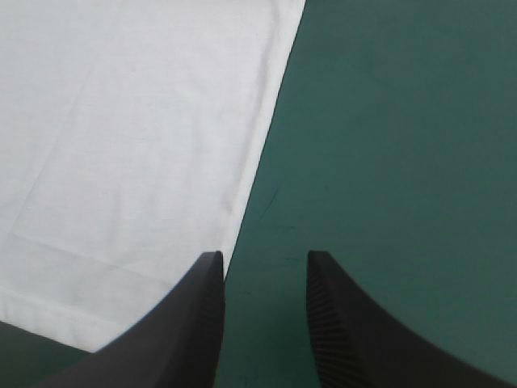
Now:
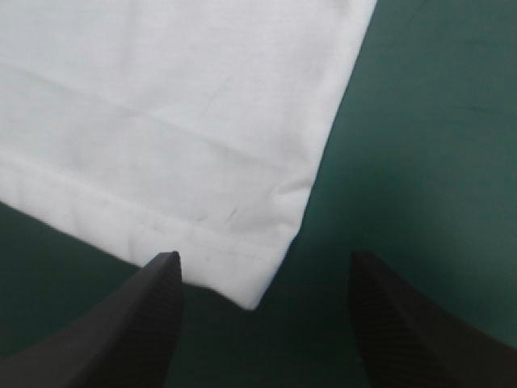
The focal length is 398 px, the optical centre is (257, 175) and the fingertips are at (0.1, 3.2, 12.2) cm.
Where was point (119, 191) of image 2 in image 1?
[103, 315]
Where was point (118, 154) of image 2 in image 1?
[103, 293]
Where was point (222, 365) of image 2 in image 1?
out of view
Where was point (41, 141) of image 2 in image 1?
[52, 287]
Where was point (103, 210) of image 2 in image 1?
[93, 328]
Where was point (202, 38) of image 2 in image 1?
[157, 224]
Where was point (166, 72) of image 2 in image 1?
[135, 243]
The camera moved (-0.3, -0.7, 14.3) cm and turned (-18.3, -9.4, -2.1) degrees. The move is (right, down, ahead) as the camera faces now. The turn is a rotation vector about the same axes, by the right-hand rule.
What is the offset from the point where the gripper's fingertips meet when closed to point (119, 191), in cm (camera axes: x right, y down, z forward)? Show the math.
In image 1: (103, 315)
Lens distortion: small
With the camera's turn undone = (103, 315) rotated by (18.3, 9.4, 2.1) degrees = (178, 175)
Parallax in x = 178 - 119 = 59 px
Pixels from centre = 178 - 257 = -79 px
Depth = (focal length * move right - pixels from centre * move ahead) / parallax = (398 * (-0.3) - (-79) * 14.3) / 59 = (-119.4 - (-1129.7)) / 59 = 1010.3 / 59 = 17.1 cm
Right of the camera = (x - centre x) * depth / focal length = (119 - 257) * 17.1 / 398 = -5.9 cm
Down from the camera = (y - centre y) * depth / focal length = (191 - 175) * 17.1 / 398 = 0.7 cm
From the fingertips = (right, down, depth) - fingertips = (-5.9, 0.7, 17.1) - (0.1, 3.2, 12.2) = (-6.0, -2.5, 4.9) cm
Would closing now pinch that exact spot? no
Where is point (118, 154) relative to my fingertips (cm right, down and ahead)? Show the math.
In image 1: (103, 293)
Lens distortion: small
With the camera's turn undone = (103, 293) rotated by (18.3, 9.4, 2.1) degrees = (177, 156)
Parallax in x = 177 - 118 = 59 px
Pixels from centre = 177 - 257 = -80 px
Depth = (focal length * move right - pixels from centre * move ahead) / parallax = (398 * (-0.3) - (-80) * 14.3) / 59 = (-119.4 - (-1144)) / 59 = 1024.6 / 59 = 17.4 cm
Right of the camera = (x - centre x) * depth / focal length = (118 - 257) * 17.4 / 398 = -6.1 cm
Down from the camera = (y - centre y) * depth / focal length = (154 - 175) * 17.4 / 398 = -0.9 cm
From the fingertips = (right, down, depth) - fingertips = (-6.1, -0.9, 17.4) - (0.1, 3.2, 12.2) = (-6.2, -4.1, 5.2) cm
Would closing now pinch that exact spot? no
